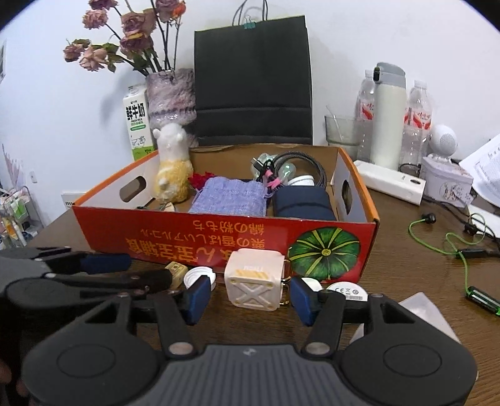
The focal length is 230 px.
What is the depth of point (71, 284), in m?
0.11
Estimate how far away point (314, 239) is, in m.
0.17
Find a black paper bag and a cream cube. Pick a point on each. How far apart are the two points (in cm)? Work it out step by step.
Black paper bag: pixel (253, 81), depth ≈ 40.7 cm
Cream cube: pixel (253, 281), depth ≈ 16.5 cm
Offset in the image plane ≈ 33.1 cm
Depth offset = 40.7 - 16.5 = 24.2 cm
Straight-line distance = √(offset in the image plane² + depth offset²) = √(33.1² + 24.2²) = 41.0 cm
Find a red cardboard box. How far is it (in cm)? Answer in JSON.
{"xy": [187, 237], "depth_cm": 19.9}
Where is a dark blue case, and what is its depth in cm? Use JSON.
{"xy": [302, 201], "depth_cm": 24.9}
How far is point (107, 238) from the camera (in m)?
0.23
